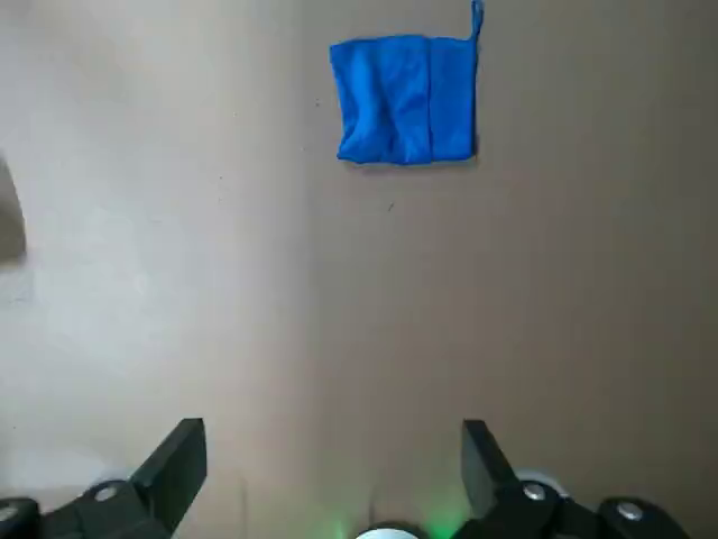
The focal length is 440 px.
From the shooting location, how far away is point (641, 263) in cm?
58.1

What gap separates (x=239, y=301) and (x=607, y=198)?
0.512 meters

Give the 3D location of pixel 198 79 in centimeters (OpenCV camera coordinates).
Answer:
(-20.2, -24.0, 53.8)

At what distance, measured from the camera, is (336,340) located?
61.9 centimetres

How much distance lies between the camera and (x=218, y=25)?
0.522 metres

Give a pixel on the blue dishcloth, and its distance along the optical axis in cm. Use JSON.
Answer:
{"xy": [406, 100], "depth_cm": 53.2}

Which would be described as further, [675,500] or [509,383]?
[675,500]

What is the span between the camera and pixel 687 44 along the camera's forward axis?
516 mm

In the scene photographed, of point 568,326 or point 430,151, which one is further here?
point 568,326

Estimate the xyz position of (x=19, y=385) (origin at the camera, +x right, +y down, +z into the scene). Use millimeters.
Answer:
(-511, 171, 647)

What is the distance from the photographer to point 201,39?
20.74 inches

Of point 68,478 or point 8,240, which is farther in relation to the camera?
point 68,478

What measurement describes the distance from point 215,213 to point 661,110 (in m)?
0.581

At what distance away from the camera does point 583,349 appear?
613 millimetres

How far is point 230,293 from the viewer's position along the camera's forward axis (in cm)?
60.5

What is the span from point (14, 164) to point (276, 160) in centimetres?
34.9

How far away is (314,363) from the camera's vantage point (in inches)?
24.70

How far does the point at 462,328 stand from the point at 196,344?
381mm
